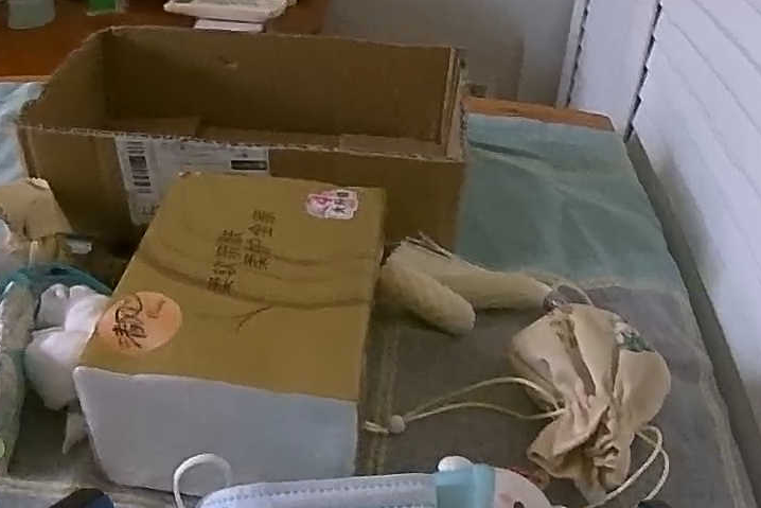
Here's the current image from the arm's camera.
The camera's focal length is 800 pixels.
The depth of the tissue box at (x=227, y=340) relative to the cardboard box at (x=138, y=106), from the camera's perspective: closer.
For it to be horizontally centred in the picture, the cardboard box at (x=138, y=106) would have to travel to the right.
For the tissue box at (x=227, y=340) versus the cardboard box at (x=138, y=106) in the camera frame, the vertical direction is down.
